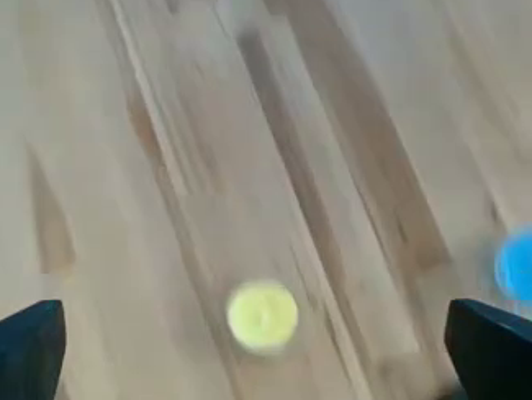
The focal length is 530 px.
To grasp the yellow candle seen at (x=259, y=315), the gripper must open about 1.9 in.
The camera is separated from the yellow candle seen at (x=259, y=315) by 14.3 in.
